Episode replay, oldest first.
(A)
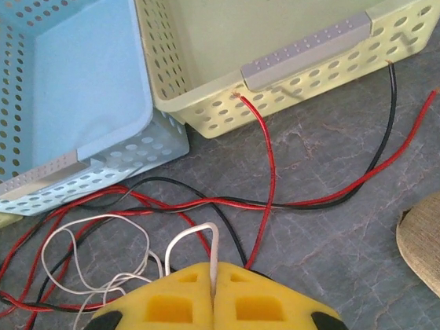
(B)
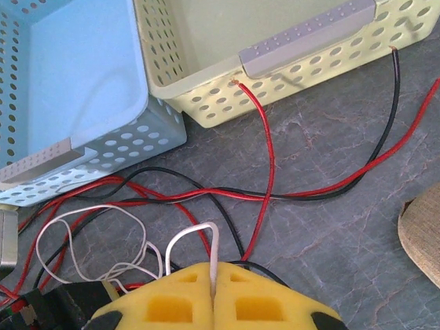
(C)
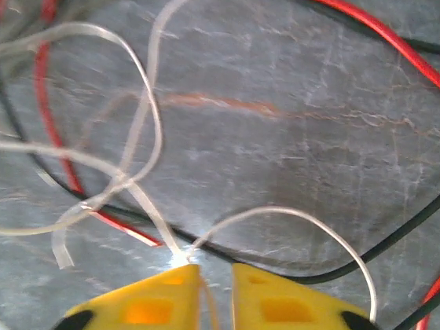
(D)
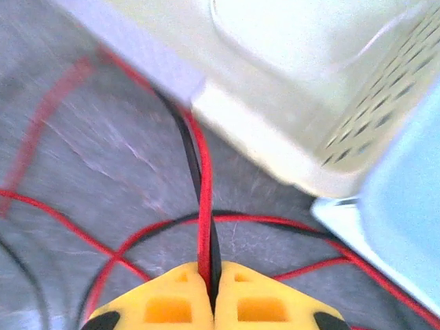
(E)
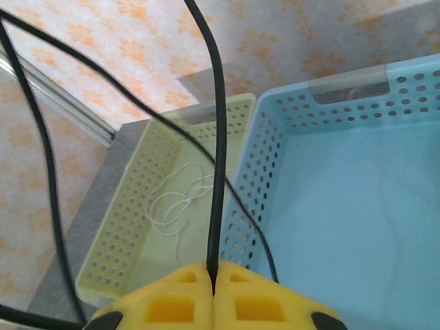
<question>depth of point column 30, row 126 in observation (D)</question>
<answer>~18.7 centimeters.</answer>
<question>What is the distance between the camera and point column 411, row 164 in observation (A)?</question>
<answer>~22.1 centimeters.</answer>
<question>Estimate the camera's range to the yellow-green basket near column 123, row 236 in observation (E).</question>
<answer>~45.5 centimeters.</answer>
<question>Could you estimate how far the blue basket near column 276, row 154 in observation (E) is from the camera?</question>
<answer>~40.7 centimeters.</answer>
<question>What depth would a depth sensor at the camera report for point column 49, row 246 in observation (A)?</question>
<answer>~31.0 centimeters.</answer>
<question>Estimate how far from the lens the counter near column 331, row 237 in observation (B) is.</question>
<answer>~21.7 centimeters.</answer>
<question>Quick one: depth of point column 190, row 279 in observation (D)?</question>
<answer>~7.9 centimeters.</answer>
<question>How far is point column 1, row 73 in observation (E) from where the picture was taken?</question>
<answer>~62.4 centimeters.</answer>
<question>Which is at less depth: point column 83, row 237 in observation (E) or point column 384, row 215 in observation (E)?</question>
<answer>Point column 384, row 215 in observation (E).</answer>
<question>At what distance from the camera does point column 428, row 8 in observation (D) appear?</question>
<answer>~18.4 centimeters.</answer>
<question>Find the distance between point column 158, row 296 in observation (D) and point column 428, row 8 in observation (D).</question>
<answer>~21.8 centimeters.</answer>
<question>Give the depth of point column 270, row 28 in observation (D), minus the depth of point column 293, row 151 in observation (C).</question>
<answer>6.6 centimeters.</answer>
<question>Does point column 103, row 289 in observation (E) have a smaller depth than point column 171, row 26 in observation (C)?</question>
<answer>No.</answer>
